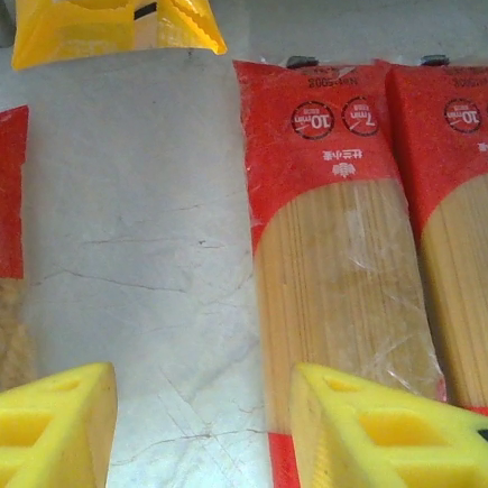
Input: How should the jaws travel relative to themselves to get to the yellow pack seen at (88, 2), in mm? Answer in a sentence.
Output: Head 39 mm left, 74 mm up and 102 mm forward.
